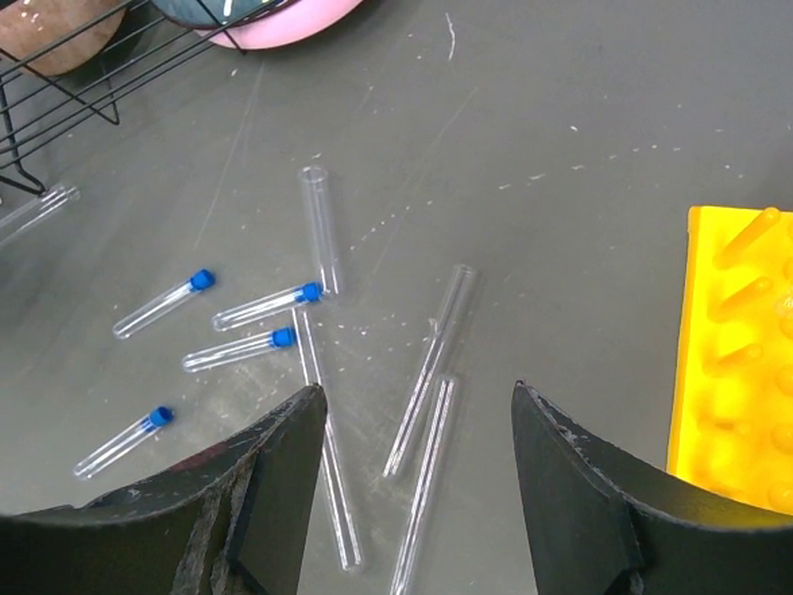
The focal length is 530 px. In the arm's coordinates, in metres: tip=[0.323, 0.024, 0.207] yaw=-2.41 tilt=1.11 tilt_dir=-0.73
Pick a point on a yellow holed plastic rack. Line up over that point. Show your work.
Yellow holed plastic rack: at (769, 398)
Going straight down, the gripper lands at: (482, 426)
Gap right in the image ~ 0.162 m
Gap up in the image ~ 0.014 m
Image right, in the arm's axes = (cos(yaw), sin(yaw)) = (cos(-2.41), sin(-2.41)) = (-0.744, -0.668)
Image up, in the arm's axes = (-sin(yaw), cos(yaw)) = (0.668, -0.744)
Move = gap right * image right + gap up * image up = 0.162 * (-0.744, -0.668) + 0.014 * (0.668, -0.744) = (-0.111, -0.119) m
Goal = tip + move = (0.323, 0.024) + (-0.111, -0.119) = (0.212, -0.095) m
Distance to move = sqrt((-0.111)**2 + (-0.119)**2) = 0.163 m
Lined up before the move (within 0.02 m)? 0.163 >= 0.02, so no
